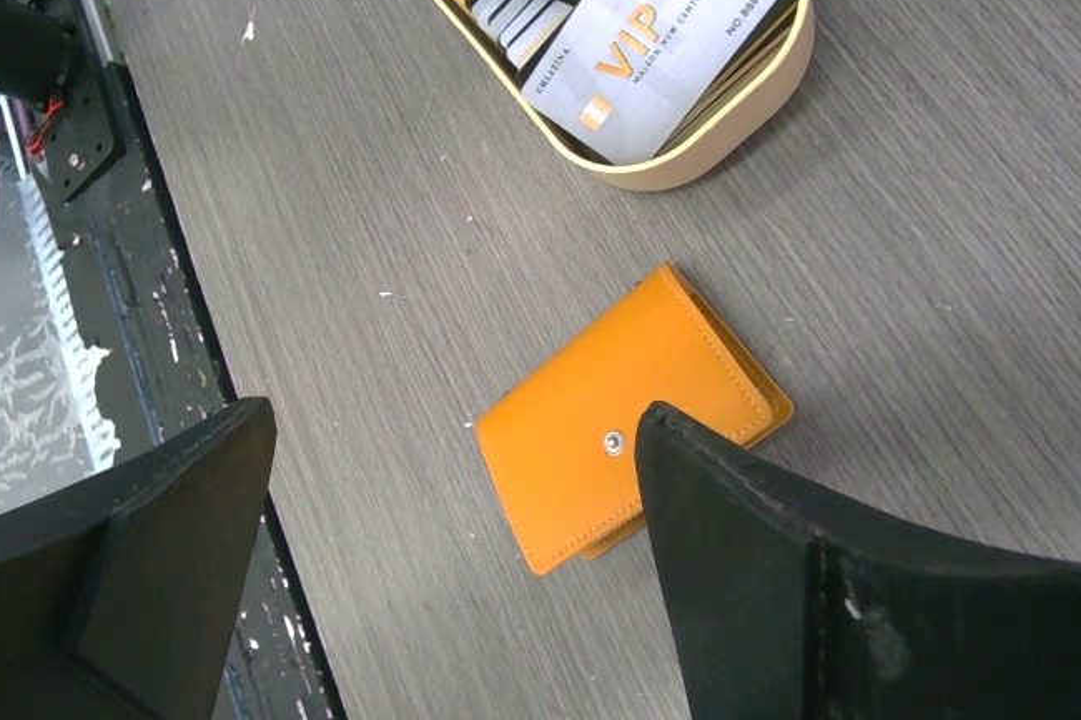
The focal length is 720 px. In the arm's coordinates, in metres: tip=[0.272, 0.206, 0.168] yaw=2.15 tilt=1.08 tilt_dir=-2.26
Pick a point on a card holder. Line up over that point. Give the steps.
Card holder: pixel (656, 353)
Going straight down, the gripper lands at: (645, 418)
Gap right in the picture ≈ 0.013 m
Gap up in the picture ≈ 0.023 m
Picture right, in the arm's axes = (cos(yaw), sin(yaw)) = (cos(2.15), sin(2.15)) = (-0.547, 0.837)
Picture up, in the arm's axes = (-sin(yaw), cos(yaw)) = (-0.837, -0.547)
Move = gap right * picture right + gap up * picture up = 0.013 * (-0.547, 0.837) + 0.023 * (-0.837, -0.547) = (-0.026, -0.002) m
Goal = tip + move = (0.272, 0.206) + (-0.026, -0.002) = (0.246, 0.204) m
Length of the move = sqrt((-0.026)^2 + (-0.002)^2) = 0.026 m
Already lined up (within 0.02 m)? 0.026 >= 0.02, so no
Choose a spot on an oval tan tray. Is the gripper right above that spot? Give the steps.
Oval tan tray: pixel (656, 175)
Going straight down, the gripper lands at: (645, 418)
Gap right in the picture ≈ 0.017 m
Gap up in the picture ≈ 0.086 m
Picture right, in the arm's axes = (cos(yaw), sin(yaw)) = (cos(2.15), sin(2.15)) = (-0.547, 0.837)
Picture up, in the arm's axes = (-sin(yaw), cos(yaw)) = (-0.837, -0.547)
Move = gap right * picture right + gap up * picture up = 0.017 * (-0.547, 0.837) + 0.086 * (-0.837, -0.547) = (-0.081, -0.033) m
Goal = tip + move = (0.272, 0.206) + (-0.081, -0.033) = (0.191, 0.173) m
Length of the move = sqrt((-0.081)^2 + (-0.033)^2) = 0.087 m
Lined up (within 0.02 m)? 0.087 >= 0.02, so no
